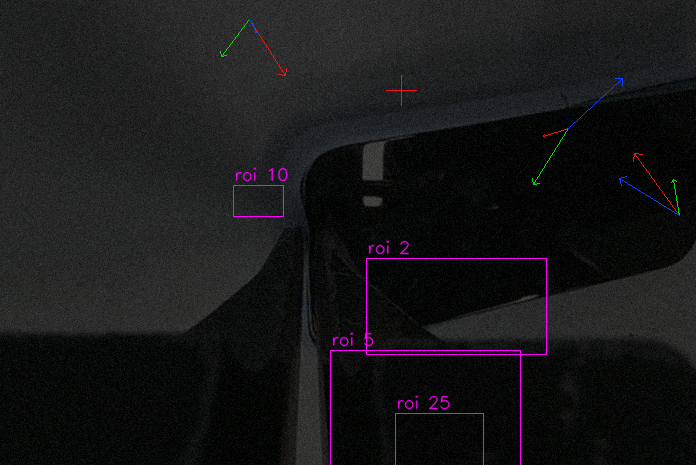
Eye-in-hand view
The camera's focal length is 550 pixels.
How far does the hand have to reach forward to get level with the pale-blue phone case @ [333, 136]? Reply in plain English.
About 0.7 in, forward only.
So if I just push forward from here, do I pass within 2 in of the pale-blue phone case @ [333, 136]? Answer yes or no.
Yes
